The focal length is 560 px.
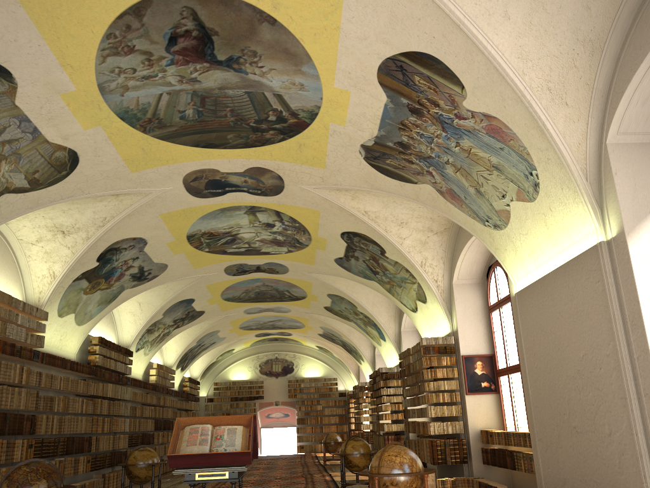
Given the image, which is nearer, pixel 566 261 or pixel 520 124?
pixel 520 124

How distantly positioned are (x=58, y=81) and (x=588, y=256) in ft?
27.8

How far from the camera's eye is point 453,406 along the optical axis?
14.2 m

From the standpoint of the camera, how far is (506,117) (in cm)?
810

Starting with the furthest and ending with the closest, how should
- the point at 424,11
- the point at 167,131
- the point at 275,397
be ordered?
the point at 275,397 > the point at 167,131 > the point at 424,11

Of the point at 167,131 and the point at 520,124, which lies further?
the point at 167,131

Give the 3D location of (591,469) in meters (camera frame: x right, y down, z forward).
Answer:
(3.82, 3.06, 8.05)

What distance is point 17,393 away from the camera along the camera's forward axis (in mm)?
12703

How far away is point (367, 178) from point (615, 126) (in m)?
5.62

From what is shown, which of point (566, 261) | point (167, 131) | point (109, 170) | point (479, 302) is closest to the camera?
point (566, 261)

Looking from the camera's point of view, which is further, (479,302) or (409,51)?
(479,302)

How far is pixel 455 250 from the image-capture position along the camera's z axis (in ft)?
48.5

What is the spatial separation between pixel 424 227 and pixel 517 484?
656 cm

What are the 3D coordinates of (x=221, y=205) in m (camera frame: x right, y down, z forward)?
(-2.77, -1.33, 15.03)

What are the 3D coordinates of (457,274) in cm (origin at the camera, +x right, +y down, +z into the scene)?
(353, 52, 1500)

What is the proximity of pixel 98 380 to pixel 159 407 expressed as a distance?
6.59m

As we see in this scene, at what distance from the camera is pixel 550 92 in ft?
24.7

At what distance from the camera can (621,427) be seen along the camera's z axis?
7293 mm

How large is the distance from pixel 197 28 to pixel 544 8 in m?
4.85

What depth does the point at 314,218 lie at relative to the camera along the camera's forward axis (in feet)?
51.2

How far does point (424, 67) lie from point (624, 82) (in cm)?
263

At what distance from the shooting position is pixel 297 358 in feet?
131

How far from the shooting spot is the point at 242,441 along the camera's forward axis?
8.70 m
